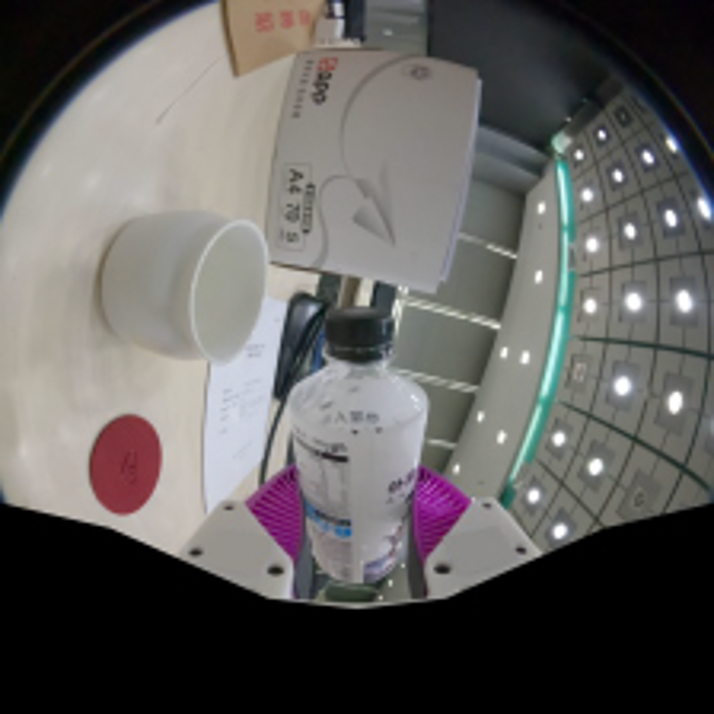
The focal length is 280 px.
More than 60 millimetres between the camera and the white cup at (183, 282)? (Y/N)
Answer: Y
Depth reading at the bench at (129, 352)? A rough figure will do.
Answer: 146 millimetres
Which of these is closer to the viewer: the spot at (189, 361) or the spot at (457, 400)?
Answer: The spot at (189, 361)
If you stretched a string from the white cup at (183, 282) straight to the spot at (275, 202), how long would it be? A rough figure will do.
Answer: 239 millimetres
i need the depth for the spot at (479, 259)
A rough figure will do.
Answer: 4586 millimetres
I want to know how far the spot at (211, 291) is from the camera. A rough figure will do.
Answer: 168 millimetres
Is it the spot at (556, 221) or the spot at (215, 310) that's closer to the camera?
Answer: The spot at (215, 310)
